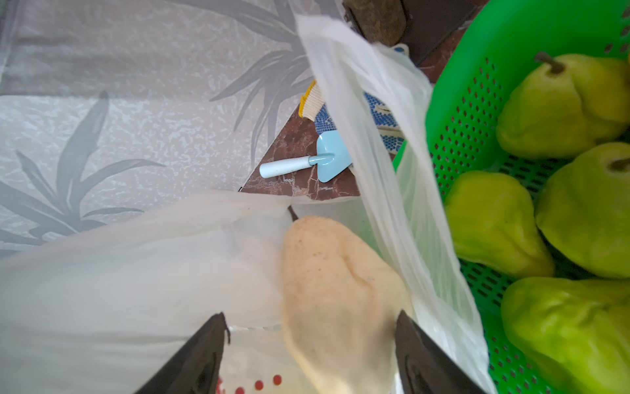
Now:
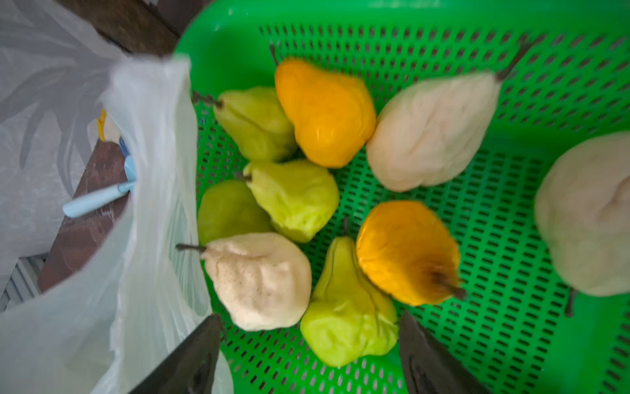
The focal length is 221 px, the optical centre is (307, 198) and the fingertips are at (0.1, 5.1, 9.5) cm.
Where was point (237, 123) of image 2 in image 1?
[567, 96]
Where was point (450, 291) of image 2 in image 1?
out of view
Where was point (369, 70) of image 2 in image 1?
out of view
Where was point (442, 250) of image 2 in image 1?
out of view
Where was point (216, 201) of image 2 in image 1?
[493, 192]
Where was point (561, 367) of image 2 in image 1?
out of view
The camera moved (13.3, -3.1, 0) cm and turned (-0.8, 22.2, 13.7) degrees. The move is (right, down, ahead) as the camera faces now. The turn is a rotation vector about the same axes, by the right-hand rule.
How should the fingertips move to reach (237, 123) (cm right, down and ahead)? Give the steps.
Same point in image 1: (567, 96)
Lens distortion: small
Corrected for the turn = (567, 96) rotated by (0.8, -22.2, -13.7) degrees = (402, 84)
Disparity in x = 402 − 237 = 165 px
Pixels from centre = 402 − 307 = 95 px
Depth = (focal length × move right − pixels from centre × move ahead) / disparity = (221 × 13.3 − 95 × 0) / 165 = (2939.3 − 0) / 165 = 2939.3 / 165 = 17.8 cm
Right of the camera ≈ -5.7 cm
Down from the camera ≈ -5.6 cm
Offset = (right, down, depth) − fingertips = (-5.7, -5.6, 17.8) − (0.1, 5.1, 9.5) = (-5.8, -10.7, 8.3) cm
Is that point where the fingertips would close? no
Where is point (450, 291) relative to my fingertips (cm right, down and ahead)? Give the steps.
Same point in image 1: out of view, so can't triangulate
Depth by eye ≈ 13.0 cm
Right of the camera ≈ 8.4 cm
Down from the camera ≈ 5.1 cm
Offset = (right, down, depth) − fingertips = (8.4, 5.1, 13.0) − (0.1, 5.1, 9.5) = (8.3, 0.0, 3.5) cm
Is that point where the fingertips would close? no
